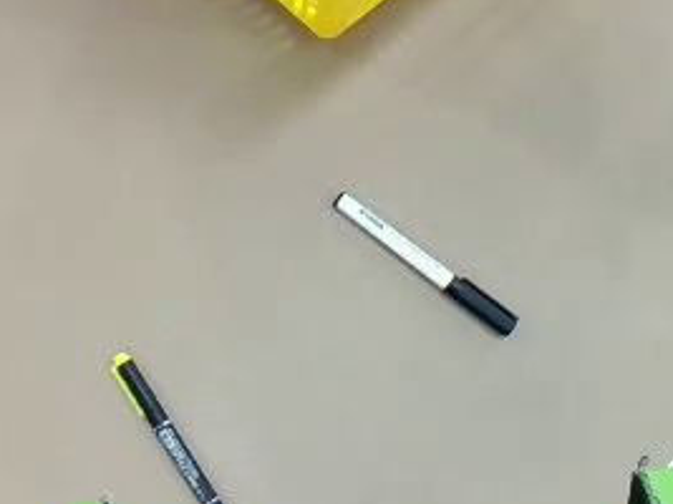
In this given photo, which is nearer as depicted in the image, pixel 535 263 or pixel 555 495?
pixel 555 495

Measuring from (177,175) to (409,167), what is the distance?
5.87 inches

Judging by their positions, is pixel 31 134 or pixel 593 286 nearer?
pixel 31 134

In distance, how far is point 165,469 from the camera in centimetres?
50.6

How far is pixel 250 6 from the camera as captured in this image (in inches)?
23.64

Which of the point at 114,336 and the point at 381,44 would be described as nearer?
the point at 114,336

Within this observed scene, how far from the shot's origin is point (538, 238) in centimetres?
59.0

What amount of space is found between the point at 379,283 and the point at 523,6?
9.50 inches

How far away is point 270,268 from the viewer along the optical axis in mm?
551

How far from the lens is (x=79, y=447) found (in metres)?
0.500

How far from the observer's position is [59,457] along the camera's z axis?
0.497 m

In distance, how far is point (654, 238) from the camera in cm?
60.7

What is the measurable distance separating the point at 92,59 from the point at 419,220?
0.236 metres

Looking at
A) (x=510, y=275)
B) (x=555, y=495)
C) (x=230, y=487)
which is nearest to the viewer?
(x=230, y=487)

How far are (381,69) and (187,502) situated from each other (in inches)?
12.09

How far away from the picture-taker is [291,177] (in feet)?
1.874

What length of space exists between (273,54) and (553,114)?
0.198m

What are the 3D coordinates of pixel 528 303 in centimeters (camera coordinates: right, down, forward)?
(12.3, 3.3, 57.6)

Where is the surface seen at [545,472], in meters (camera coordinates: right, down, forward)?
(0.130, 0.137, 0.546)

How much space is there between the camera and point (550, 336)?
57.2cm

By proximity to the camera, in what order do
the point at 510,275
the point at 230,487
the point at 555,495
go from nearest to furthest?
the point at 230,487 < the point at 555,495 < the point at 510,275

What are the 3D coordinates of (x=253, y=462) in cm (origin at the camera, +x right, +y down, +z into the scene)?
(-4.8, 12.2, 51.6)

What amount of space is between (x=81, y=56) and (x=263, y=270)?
0.606ft
